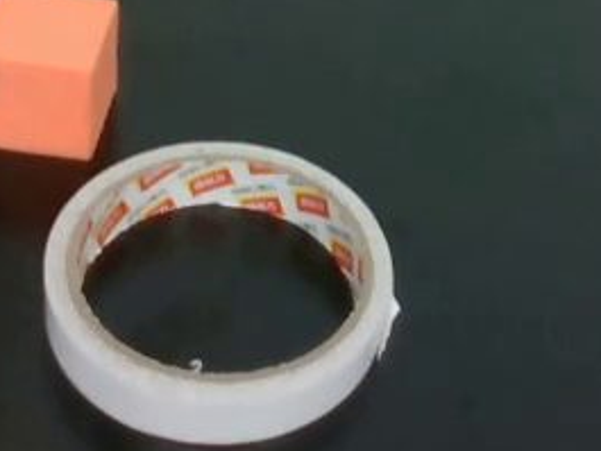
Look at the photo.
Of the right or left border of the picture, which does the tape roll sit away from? right
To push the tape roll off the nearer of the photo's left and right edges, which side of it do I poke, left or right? right
